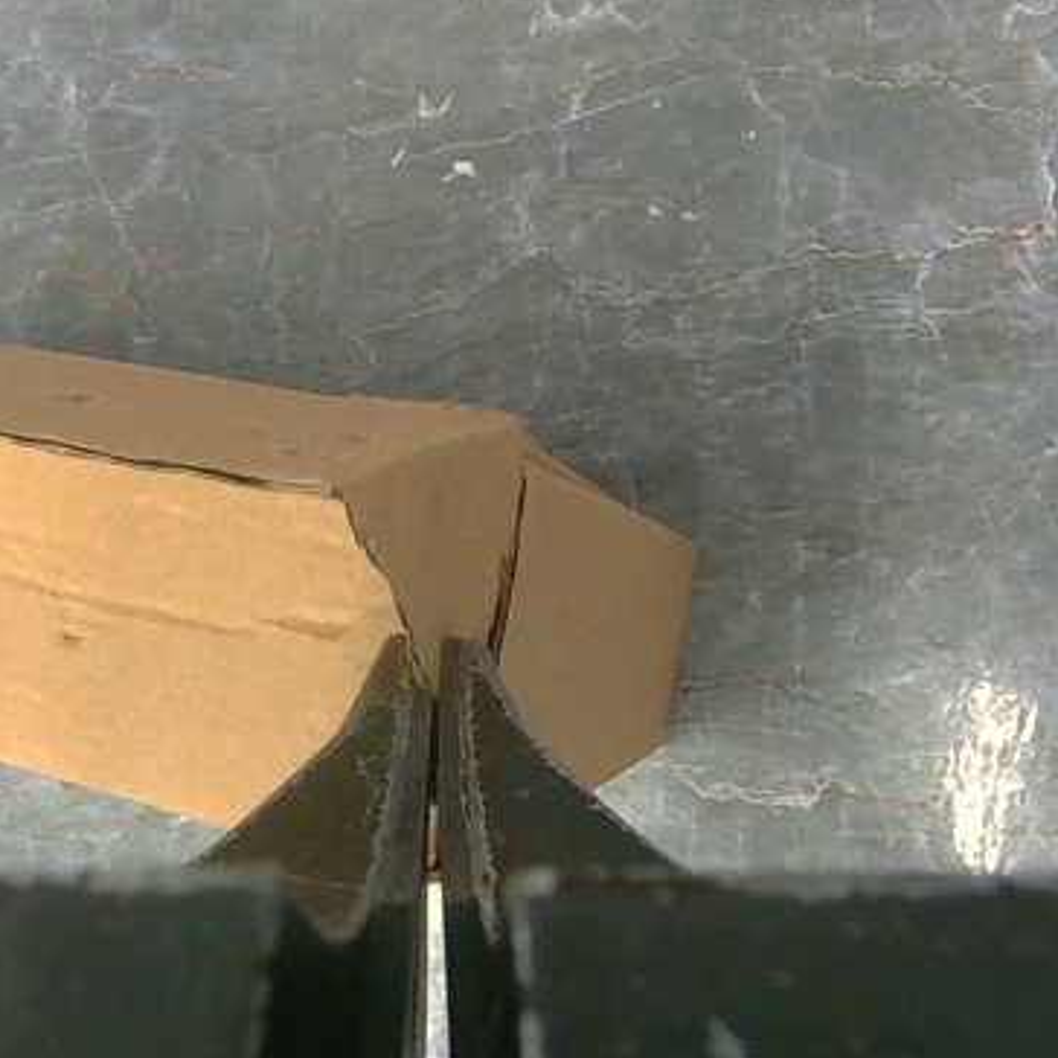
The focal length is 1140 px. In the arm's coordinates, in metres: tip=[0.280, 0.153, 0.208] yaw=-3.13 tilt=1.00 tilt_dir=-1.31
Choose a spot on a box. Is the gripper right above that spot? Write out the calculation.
Box: at (94, 574)
Going straight down, the gripper lands at: (669, 635)
Error right in the picture ~ -0.061 m
Error up in the picture ~ 0.013 m
Picture right, in the arm's axes = (cos(yaw), sin(yaw)) = (cos(-3.13), sin(-3.13)) = (-1.000, -0.012)
Picture up, in the arm's axes = (-sin(yaw), cos(yaw)) = (0.012, -1.000)
Move = error right * picture right + error up * picture up = -0.061 * (-1.000, -0.012) + 0.013 * (0.012, -1.000) = (0.061, -0.012) m
New position = tip + move = (0.280, 0.153) + (0.061, -0.012) = (0.341, 0.141) m
Distance to move = sqrt(0.061**2 + (-0.012)**2) = 0.062 m
Lined up (within 0.02 m)? 0.062 >= 0.02, so no
